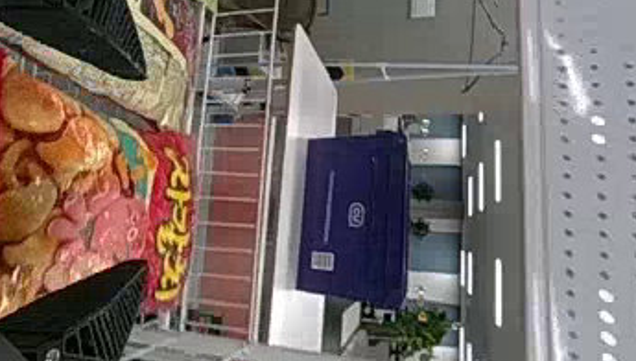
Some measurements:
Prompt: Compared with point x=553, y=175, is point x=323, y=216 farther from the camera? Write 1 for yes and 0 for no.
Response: 1

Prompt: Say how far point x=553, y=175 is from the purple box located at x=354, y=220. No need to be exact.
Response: ~0.9 m

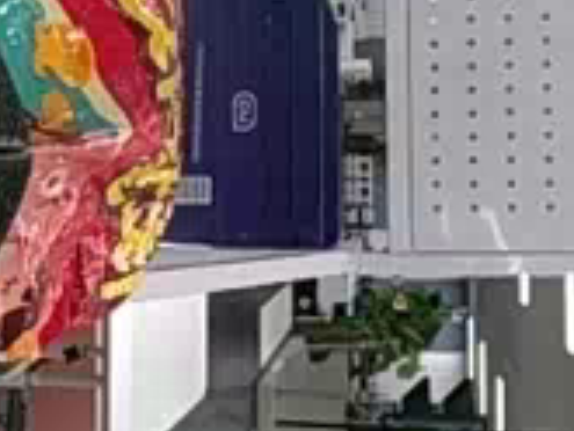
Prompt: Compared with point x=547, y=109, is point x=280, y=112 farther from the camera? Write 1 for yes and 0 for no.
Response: 1

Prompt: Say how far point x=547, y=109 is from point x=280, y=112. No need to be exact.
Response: ~0.9 m

